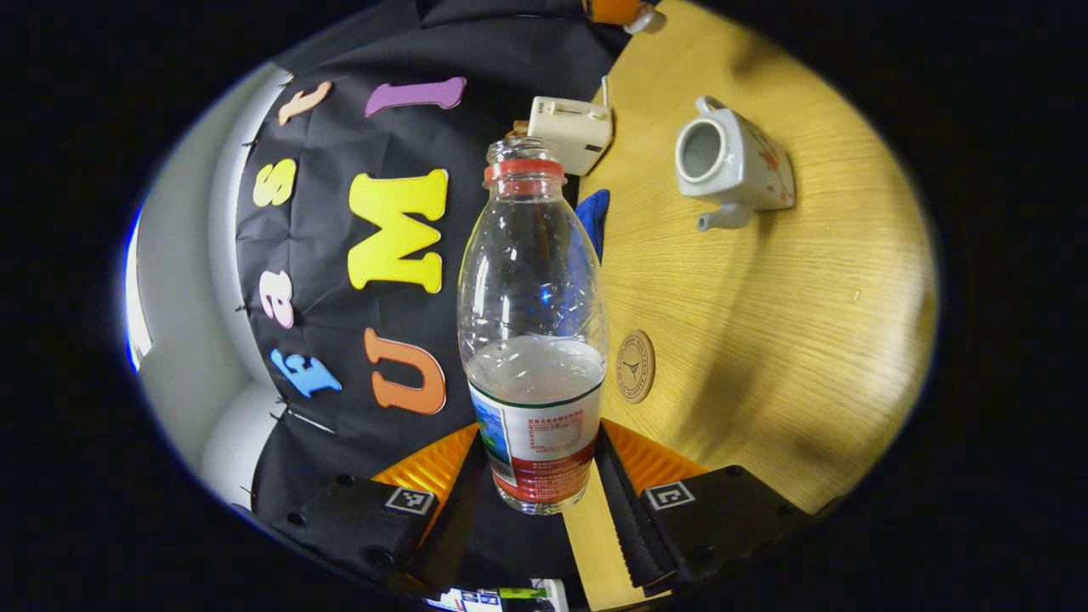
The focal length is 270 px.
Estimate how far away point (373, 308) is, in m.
0.663
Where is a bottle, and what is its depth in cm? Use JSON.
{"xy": [534, 340], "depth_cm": 8.9}
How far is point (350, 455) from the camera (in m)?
0.710
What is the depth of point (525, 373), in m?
0.089
